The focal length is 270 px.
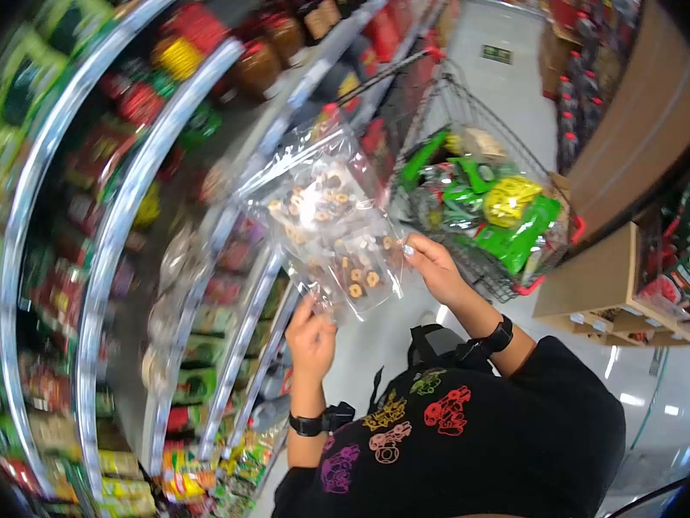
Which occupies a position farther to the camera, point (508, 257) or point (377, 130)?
point (377, 130)

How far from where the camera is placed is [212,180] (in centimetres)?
50.6

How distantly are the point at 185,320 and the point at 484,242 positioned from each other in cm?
76.7

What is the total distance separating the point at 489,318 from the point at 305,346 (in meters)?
0.251

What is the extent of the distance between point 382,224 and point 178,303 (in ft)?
1.583

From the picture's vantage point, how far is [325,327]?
0.325 meters

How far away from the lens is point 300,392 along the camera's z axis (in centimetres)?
33.9

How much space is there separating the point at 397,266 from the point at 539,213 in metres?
0.523

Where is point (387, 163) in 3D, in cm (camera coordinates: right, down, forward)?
(21.0, -47.4, 125.8)

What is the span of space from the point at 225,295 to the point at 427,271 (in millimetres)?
582

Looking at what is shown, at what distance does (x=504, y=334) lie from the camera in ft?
1.050

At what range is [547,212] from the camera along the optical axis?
0.558m

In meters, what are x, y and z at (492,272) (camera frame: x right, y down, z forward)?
(0.459, 0.043, 0.740)

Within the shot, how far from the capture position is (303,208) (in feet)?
0.974

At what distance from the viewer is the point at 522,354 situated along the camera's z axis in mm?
324

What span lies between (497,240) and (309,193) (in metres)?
0.523

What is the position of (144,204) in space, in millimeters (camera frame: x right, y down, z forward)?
(-598, -163, 617)

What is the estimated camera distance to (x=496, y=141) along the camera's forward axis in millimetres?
722

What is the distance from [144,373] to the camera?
1.510 ft
